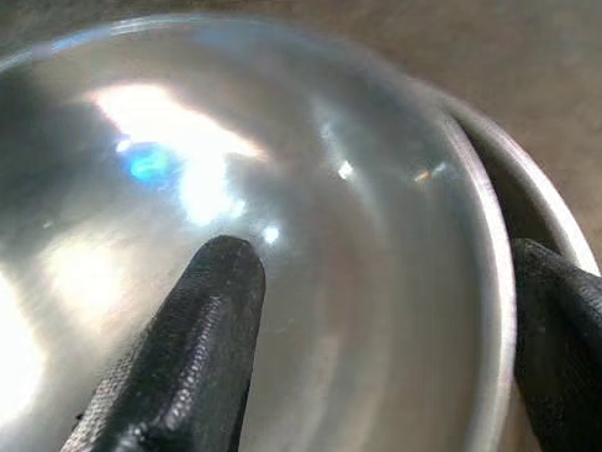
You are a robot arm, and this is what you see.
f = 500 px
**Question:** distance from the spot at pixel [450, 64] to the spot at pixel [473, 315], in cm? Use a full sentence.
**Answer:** A string stretched from the spot at pixel [450, 64] to the spot at pixel [473, 315] would measure 13.8 cm.

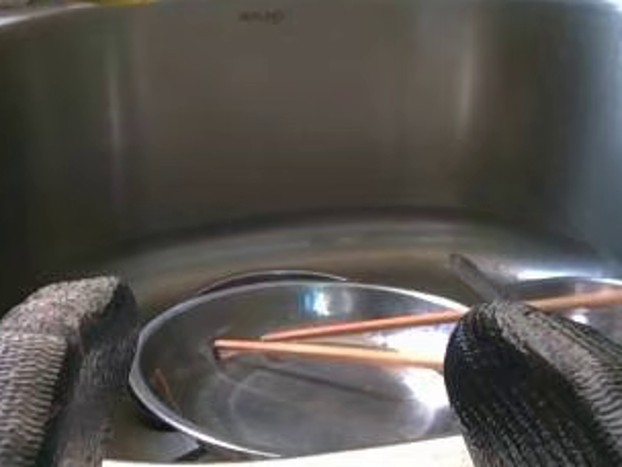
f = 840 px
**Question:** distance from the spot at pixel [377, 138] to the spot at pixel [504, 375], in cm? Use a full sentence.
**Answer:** A string stretched from the spot at pixel [377, 138] to the spot at pixel [504, 375] would measure 51.5 cm.

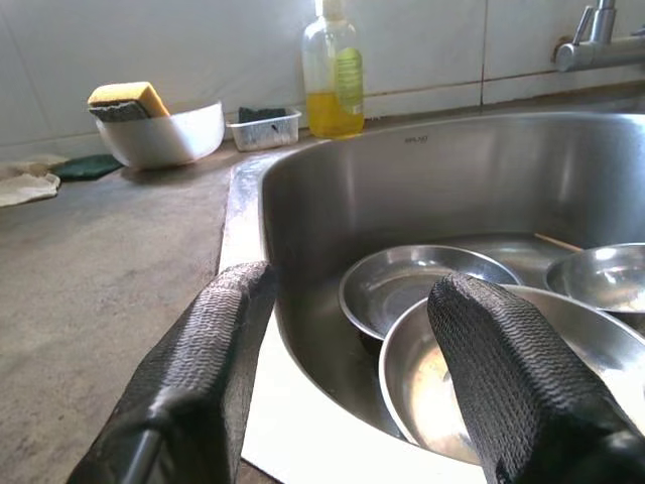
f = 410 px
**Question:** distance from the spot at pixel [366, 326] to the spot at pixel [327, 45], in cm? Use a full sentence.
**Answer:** A string stretched from the spot at pixel [366, 326] to the spot at pixel [327, 45] would measure 31.3 cm.

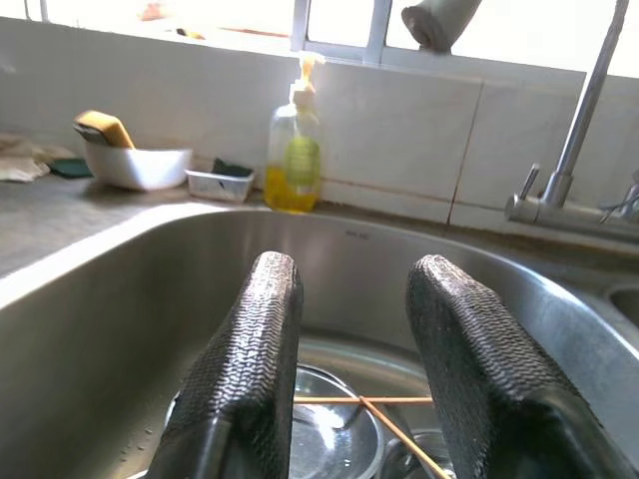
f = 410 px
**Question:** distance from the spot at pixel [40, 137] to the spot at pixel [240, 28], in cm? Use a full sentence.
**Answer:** A string stretched from the spot at pixel [40, 137] to the spot at pixel [240, 28] would measure 37.7 cm.

